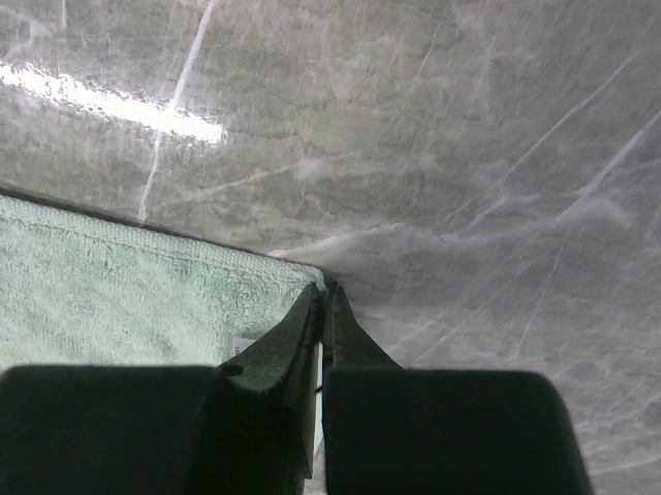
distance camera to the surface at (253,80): 4 in.
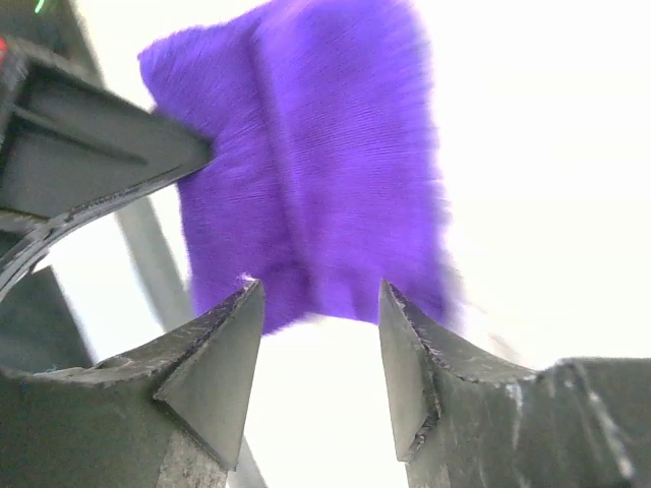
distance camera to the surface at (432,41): 5 in.
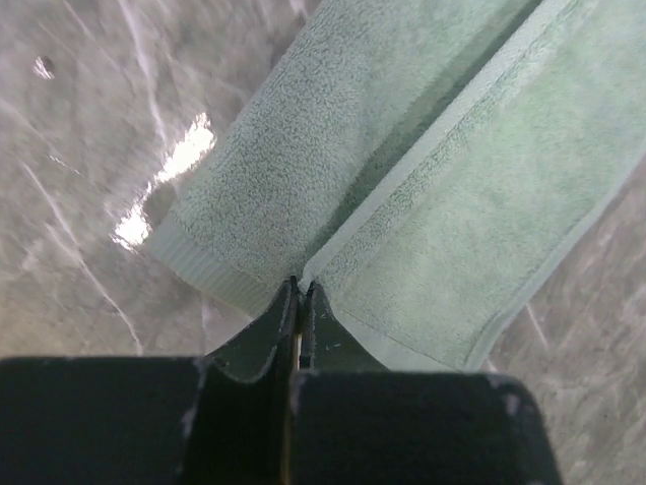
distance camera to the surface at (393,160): 6 in.
